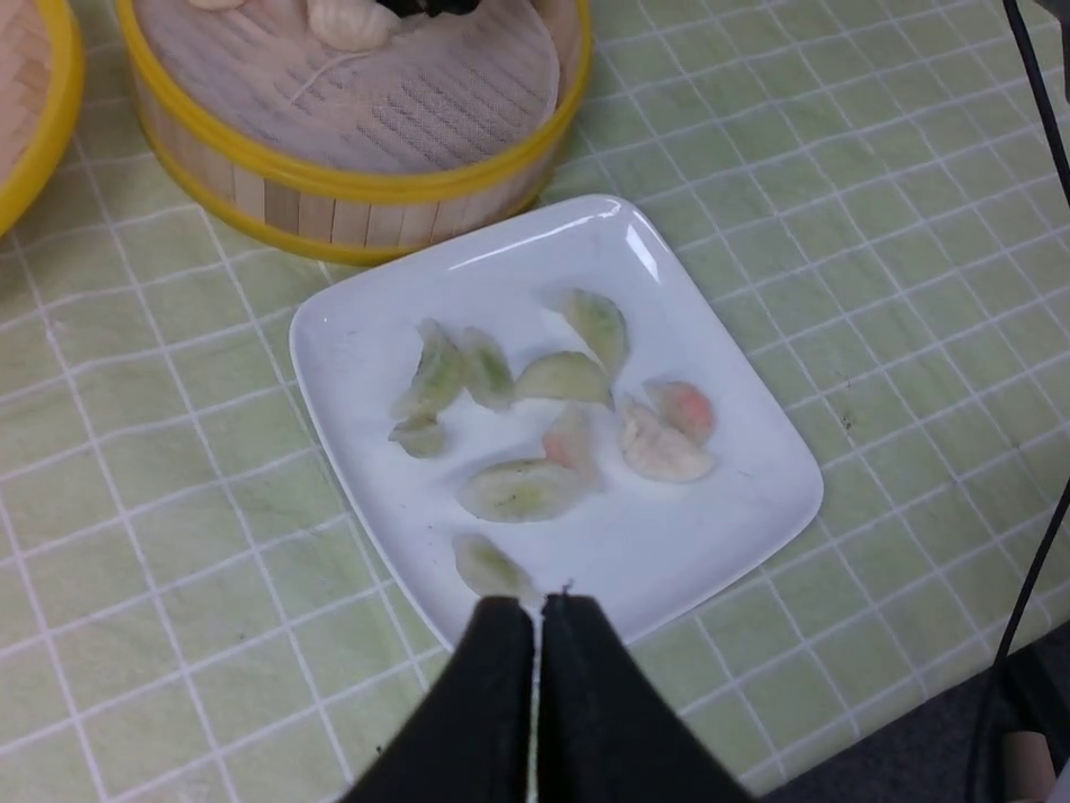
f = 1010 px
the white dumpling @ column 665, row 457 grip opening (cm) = 3
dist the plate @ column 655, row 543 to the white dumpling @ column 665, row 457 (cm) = 5
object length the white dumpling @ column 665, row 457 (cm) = 5
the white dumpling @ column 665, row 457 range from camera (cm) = 53
